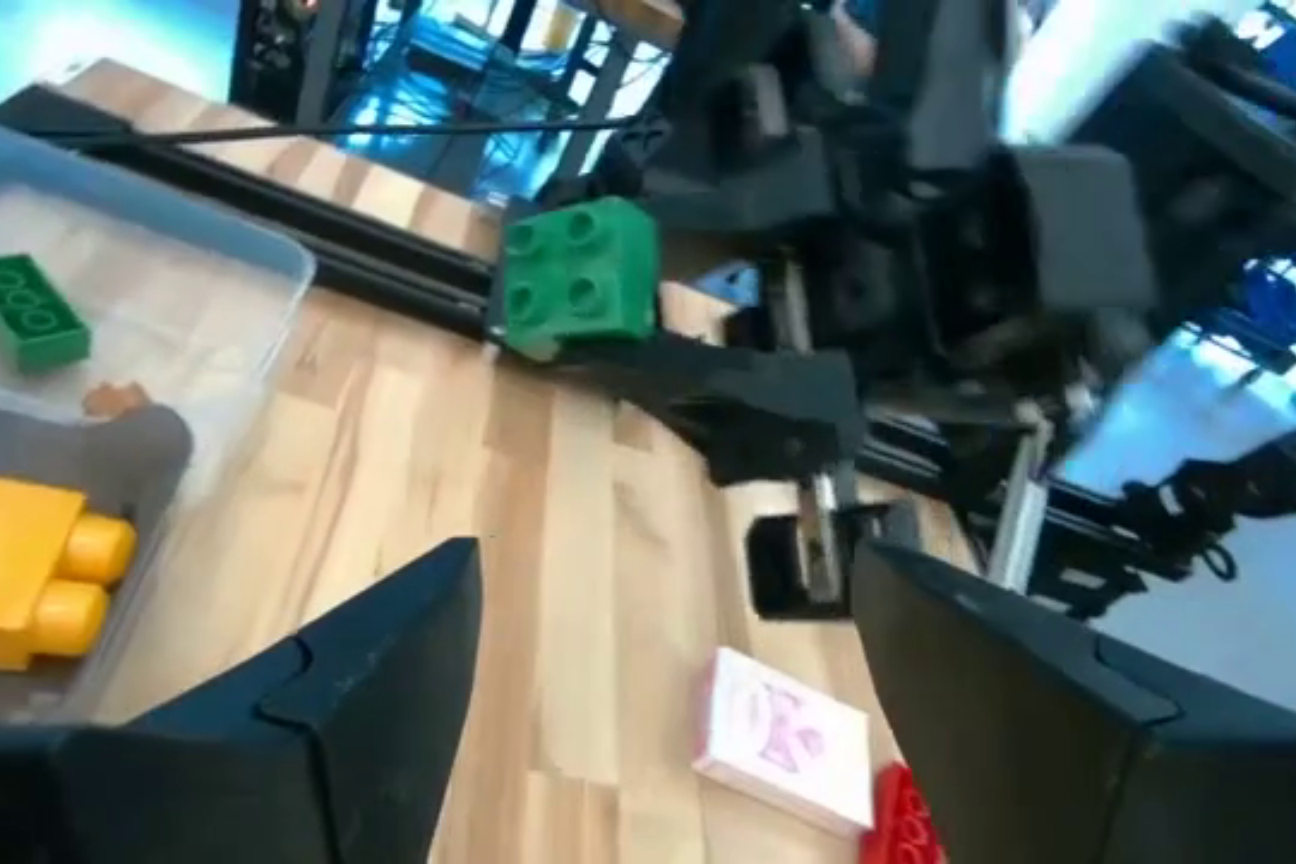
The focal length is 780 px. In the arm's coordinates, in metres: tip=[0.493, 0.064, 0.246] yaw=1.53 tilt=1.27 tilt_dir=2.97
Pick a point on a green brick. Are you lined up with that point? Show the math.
Green brick: pixel (42, 337)
Spot straight below the gripper: below the picture
Offset right in the picture ≈ -0.221 m
Offset up in the picture ≈ 0.244 m
Picture right, in the arm's axes = (cos(yaw), sin(yaw)) = (cos(1.53), sin(1.53)) = (0.041, 0.999)
Picture up, in the arm's axes = (-sin(yaw), cos(yaw)) = (-0.999, 0.041)
Move = offset right · picture right + offset up · picture up = -0.221 · (0.041, 0.999) + 0.244 · (-0.999, 0.041) = (-0.253, -0.211) m
Target = tip + move = (0.493, 0.064) + (-0.253, -0.211) = (0.240, -0.147) m
Distance to move = √((-0.253)² + (-0.211)²) = 0.329 m
Lined up (within 0.02 m)? 0.329 ≥ 0.02, so no
